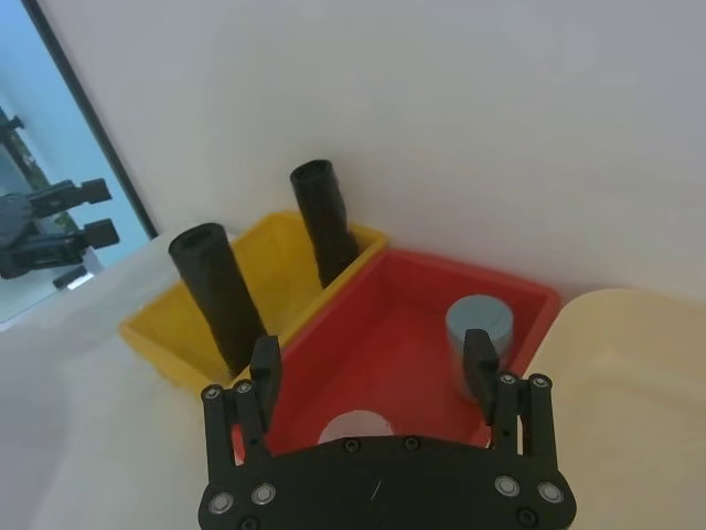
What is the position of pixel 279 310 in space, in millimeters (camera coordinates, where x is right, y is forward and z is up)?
(-88, 508, -54)

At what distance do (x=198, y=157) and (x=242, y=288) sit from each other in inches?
12.45

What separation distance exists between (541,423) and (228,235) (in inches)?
23.61

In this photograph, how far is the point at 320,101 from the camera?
0.419 meters

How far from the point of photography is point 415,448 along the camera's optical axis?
0.372 ft

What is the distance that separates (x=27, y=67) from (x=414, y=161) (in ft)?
3.277

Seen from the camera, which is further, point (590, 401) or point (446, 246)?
point (446, 246)

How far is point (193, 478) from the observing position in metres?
0.363

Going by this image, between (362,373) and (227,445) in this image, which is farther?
(362,373)

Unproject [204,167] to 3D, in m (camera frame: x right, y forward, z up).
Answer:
(-0.214, 0.615, 0.139)

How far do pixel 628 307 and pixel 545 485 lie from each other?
0.929ft

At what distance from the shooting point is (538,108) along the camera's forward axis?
0.302m

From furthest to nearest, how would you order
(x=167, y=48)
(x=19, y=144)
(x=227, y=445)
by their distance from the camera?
(x=19, y=144)
(x=167, y=48)
(x=227, y=445)

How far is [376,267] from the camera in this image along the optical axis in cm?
43.7

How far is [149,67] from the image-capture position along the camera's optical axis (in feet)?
1.823

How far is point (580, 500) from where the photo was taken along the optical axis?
0.964 feet

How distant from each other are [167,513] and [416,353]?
25.0cm

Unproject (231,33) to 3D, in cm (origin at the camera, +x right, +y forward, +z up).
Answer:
(-12.5, 43.4, 23.3)

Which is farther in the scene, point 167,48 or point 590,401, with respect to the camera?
point 167,48

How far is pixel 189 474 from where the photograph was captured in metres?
0.367

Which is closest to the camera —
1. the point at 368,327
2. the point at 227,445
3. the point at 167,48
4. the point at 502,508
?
the point at 502,508

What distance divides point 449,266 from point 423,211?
61 mm

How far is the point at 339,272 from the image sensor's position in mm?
455
